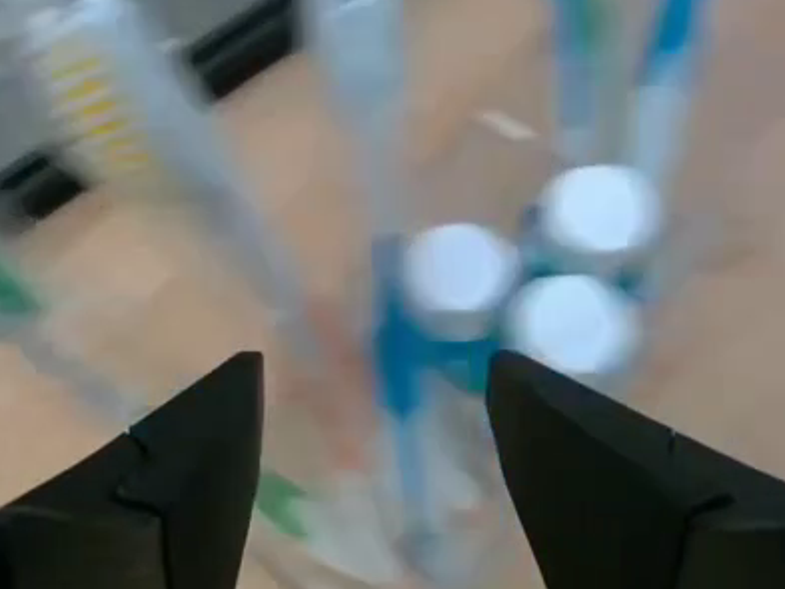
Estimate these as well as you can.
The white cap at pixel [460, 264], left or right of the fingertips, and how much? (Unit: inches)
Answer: Best guess: 0.9 in to the right.
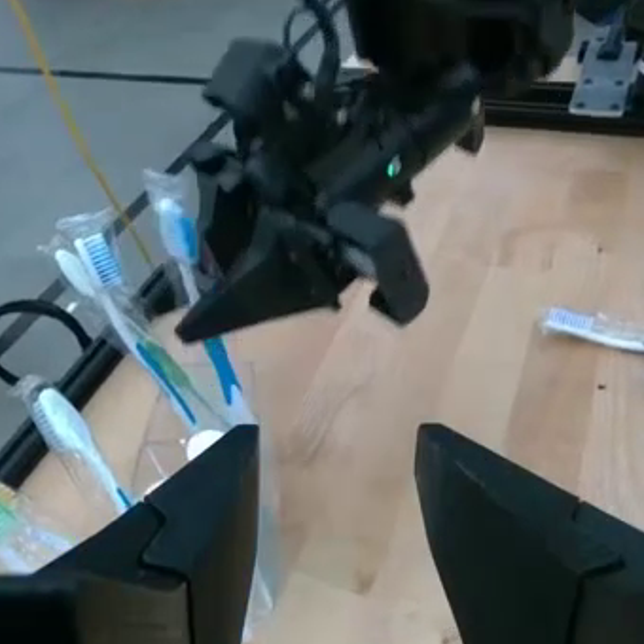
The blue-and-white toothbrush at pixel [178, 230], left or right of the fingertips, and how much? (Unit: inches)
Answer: Best guess: 2.5 in to the left.
